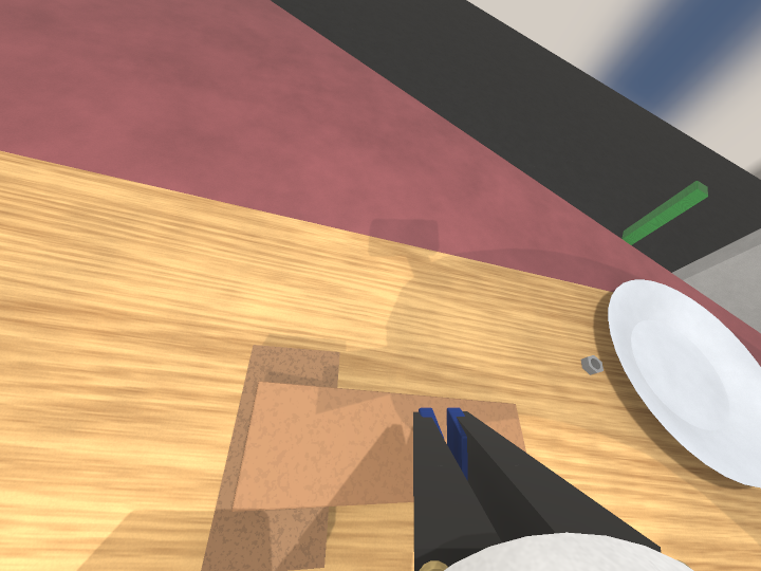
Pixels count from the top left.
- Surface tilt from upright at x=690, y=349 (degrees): 89
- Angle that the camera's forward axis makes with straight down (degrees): 34
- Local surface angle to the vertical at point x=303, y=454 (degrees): 82
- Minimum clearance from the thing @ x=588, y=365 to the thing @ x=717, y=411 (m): 0.012
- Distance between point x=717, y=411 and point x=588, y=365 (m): 0.124
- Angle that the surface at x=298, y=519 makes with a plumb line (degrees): 90
